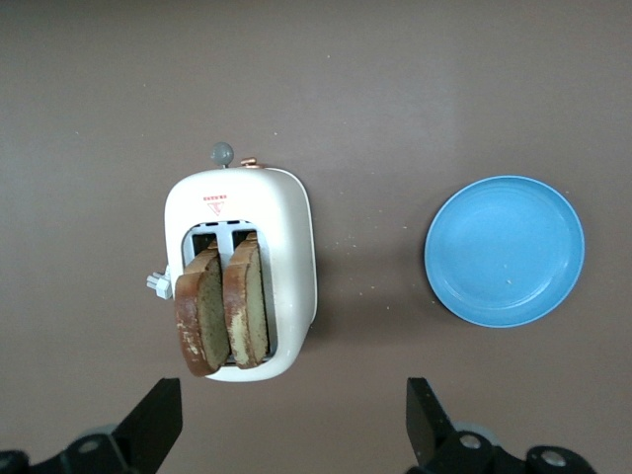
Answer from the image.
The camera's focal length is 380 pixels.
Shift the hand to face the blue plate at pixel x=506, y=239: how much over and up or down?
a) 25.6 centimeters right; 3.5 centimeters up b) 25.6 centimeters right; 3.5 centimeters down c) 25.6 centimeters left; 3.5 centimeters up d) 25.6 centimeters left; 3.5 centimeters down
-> a) 25.6 centimeters right; 3.5 centimeters up
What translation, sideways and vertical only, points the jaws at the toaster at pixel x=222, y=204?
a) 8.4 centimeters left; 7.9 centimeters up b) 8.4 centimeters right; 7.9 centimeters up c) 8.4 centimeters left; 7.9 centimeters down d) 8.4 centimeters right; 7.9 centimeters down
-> a) 8.4 centimeters left; 7.9 centimeters up
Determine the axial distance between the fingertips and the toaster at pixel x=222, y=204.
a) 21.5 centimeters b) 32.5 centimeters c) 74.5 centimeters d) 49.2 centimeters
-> a) 21.5 centimeters
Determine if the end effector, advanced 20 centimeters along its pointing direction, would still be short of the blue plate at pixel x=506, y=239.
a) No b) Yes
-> b) Yes
